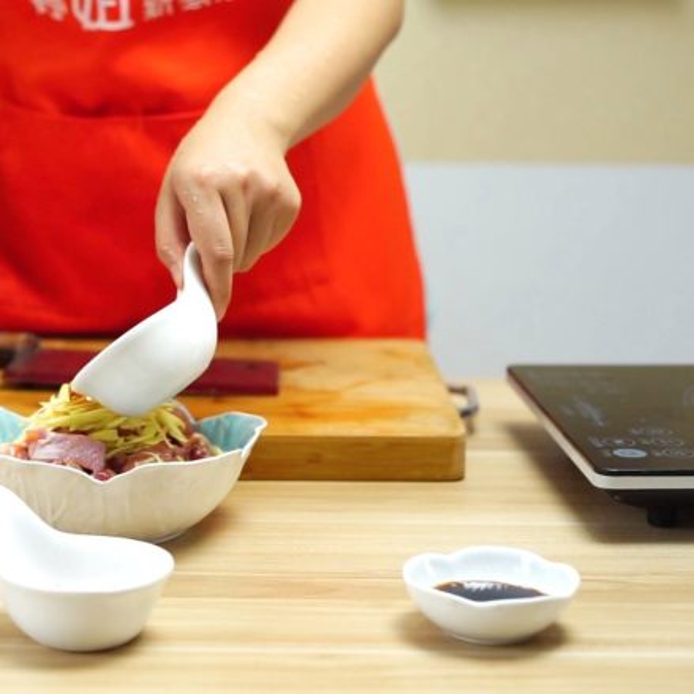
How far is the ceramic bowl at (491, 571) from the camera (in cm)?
74.8
